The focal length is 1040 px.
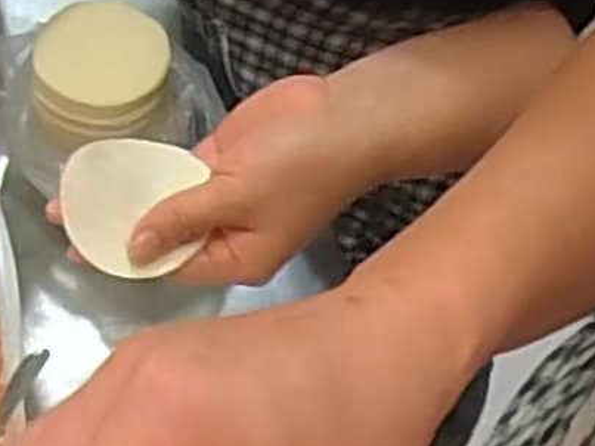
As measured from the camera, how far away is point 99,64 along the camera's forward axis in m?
0.55

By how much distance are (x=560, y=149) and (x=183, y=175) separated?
0.674 ft

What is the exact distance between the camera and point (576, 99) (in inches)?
14.09

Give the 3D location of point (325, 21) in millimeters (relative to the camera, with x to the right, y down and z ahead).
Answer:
(16, -116, 598)

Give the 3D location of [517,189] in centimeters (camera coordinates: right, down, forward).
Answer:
(6.5, -1.0, 32.1)

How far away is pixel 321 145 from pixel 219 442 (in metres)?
0.22

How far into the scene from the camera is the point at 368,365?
0.909 ft

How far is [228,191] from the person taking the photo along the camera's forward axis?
452 mm

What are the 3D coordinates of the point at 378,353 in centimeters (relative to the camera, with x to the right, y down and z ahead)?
(2.1, 3.4, 28.0)

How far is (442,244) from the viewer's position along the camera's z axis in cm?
30.9

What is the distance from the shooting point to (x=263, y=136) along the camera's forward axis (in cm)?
45.9

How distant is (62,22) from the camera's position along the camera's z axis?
56.0 cm

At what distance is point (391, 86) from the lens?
468mm

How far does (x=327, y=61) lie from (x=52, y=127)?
0.557 ft

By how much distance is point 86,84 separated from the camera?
1.785ft
